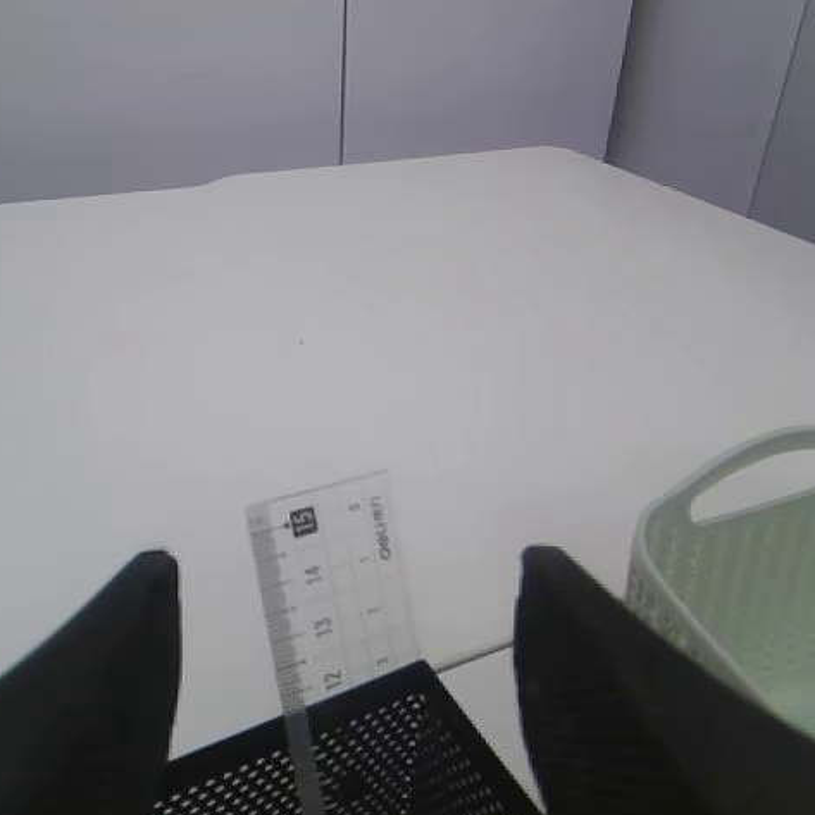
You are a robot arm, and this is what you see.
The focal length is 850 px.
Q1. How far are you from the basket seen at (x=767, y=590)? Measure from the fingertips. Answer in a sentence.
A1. The gap between the jaw tips and the basket seen at (x=767, y=590) is about 224 millimeters.

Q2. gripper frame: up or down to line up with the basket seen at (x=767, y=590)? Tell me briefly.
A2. It's down.

